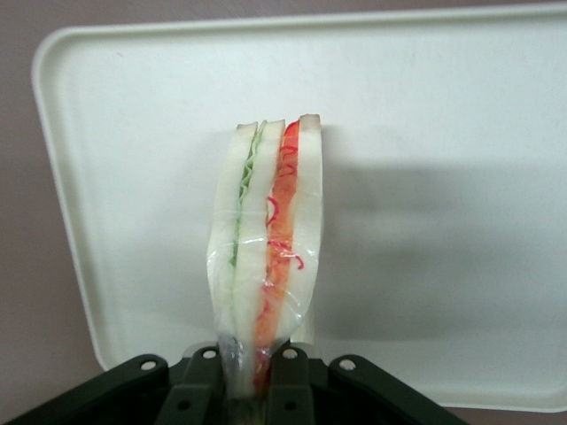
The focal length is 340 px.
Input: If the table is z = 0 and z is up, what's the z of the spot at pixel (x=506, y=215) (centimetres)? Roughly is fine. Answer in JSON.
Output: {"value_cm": 0}
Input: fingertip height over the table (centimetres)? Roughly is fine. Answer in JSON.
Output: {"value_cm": 9}
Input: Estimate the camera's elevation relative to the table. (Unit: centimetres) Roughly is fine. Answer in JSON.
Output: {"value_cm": 22}
